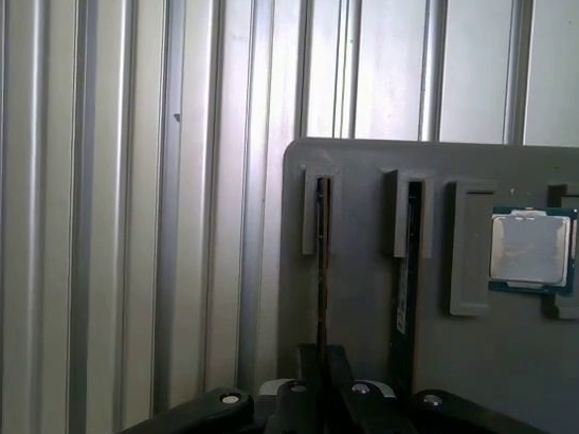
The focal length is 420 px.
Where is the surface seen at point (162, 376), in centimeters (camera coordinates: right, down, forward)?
(-6.0, 7.6, 19.6)

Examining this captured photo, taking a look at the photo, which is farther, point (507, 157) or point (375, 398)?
point (507, 157)

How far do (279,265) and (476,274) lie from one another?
0.086m

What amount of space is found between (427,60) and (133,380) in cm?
20.2

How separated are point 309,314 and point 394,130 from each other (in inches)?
3.63

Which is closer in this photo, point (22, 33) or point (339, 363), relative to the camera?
point (339, 363)

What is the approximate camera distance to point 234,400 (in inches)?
4.17

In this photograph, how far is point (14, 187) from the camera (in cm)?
19.2

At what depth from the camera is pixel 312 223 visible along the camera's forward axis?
180 mm

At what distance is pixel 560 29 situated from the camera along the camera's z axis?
0.191m

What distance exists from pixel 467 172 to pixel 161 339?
160mm

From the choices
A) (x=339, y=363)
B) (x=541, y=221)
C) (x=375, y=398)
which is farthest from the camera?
(x=541, y=221)

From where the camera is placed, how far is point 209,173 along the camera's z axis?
0.632ft

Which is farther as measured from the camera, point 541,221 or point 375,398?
point 541,221

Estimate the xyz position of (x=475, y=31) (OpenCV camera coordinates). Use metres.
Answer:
(0.085, -0.085, 0.191)

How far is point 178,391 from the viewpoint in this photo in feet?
0.641

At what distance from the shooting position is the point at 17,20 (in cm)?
19.1

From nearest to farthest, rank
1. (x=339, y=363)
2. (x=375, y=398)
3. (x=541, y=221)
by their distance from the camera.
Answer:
(x=375, y=398) → (x=339, y=363) → (x=541, y=221)

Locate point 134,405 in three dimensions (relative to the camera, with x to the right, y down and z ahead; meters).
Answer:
(-0.073, 0.090, 0.195)

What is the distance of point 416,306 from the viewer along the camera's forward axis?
162 millimetres

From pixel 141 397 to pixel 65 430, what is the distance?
0.132 ft

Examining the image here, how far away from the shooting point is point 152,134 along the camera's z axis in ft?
0.631

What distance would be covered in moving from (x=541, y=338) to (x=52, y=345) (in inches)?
8.93
